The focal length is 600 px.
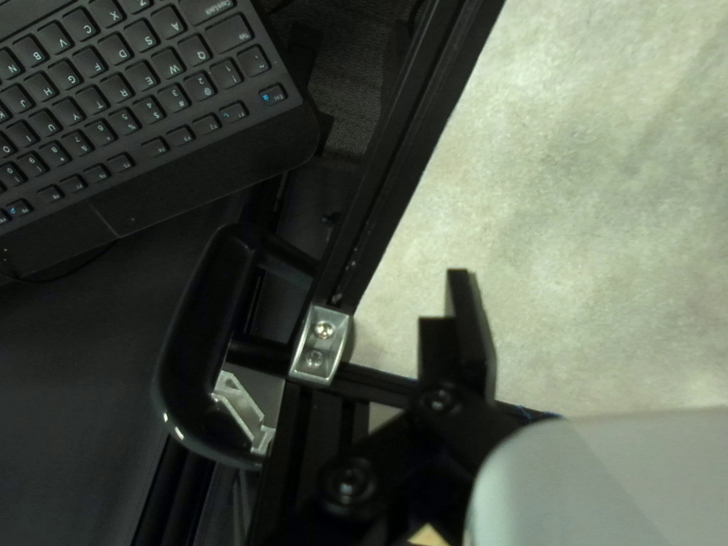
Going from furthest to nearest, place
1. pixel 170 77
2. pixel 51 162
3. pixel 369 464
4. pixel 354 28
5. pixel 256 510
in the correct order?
pixel 354 28
pixel 51 162
pixel 170 77
pixel 256 510
pixel 369 464

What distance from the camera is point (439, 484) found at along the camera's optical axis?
0.105 metres

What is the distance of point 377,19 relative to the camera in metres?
1.030

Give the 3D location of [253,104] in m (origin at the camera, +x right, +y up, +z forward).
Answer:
(-0.068, 0.104, 0.372)

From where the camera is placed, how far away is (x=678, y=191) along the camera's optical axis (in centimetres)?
22.2

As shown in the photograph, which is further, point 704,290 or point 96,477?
point 96,477

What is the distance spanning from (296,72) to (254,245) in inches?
4.43

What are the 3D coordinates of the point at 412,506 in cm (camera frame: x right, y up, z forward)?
(0.8, -4.0, 10.1)

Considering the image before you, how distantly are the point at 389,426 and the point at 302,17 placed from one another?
3.399 ft

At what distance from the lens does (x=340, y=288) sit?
0.853ft

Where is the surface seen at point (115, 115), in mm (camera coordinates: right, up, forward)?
(-155, 99, 383)

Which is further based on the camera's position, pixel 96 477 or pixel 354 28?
pixel 354 28

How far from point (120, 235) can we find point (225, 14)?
0.663 ft

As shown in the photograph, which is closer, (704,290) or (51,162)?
(704,290)

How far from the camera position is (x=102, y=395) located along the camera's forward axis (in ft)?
2.130

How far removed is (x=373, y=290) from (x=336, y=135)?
3.128ft

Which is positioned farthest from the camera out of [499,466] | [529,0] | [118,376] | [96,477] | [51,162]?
[118,376]

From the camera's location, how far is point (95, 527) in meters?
0.572

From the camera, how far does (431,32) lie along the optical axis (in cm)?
19.2

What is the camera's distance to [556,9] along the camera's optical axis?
183 millimetres

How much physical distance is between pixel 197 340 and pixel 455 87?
194mm

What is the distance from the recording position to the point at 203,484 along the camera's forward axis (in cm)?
60.6

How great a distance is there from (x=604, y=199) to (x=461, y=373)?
144mm
